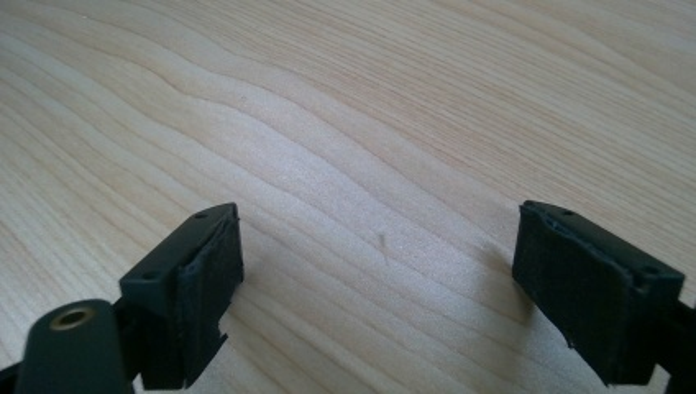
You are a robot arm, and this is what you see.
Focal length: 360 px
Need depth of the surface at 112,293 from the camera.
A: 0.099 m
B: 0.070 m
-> A: 0.099 m
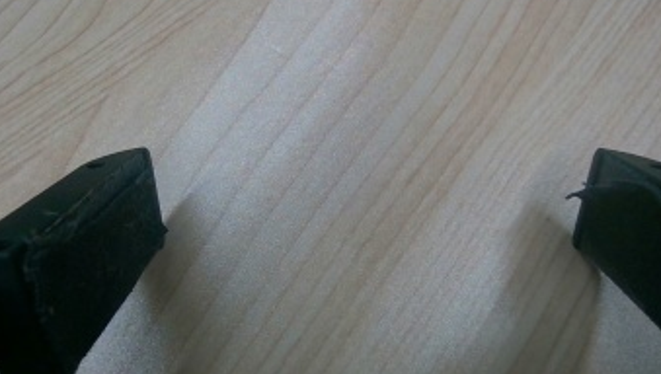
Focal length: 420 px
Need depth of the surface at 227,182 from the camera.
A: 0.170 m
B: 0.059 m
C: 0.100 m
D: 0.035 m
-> C: 0.100 m
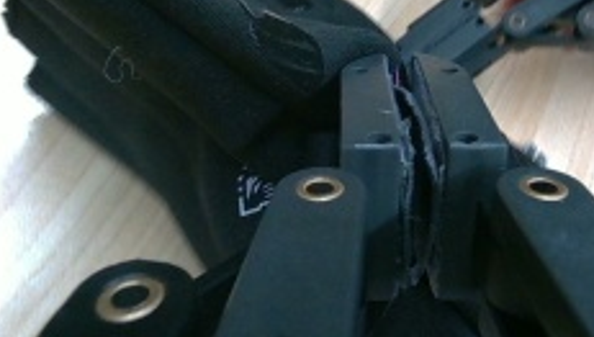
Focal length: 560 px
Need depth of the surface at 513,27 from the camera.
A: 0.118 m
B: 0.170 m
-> B: 0.170 m
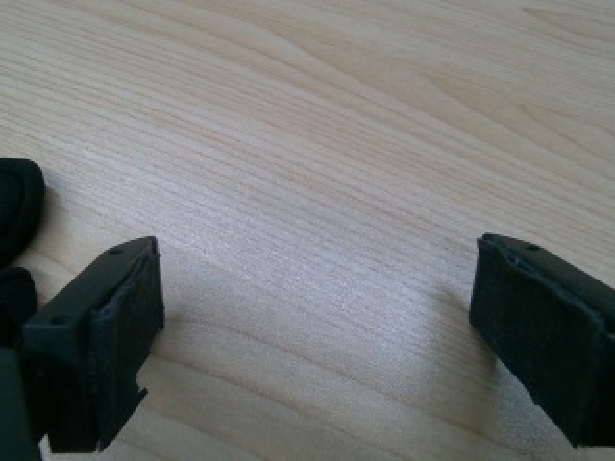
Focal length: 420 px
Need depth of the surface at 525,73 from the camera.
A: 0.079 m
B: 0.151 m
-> B: 0.151 m
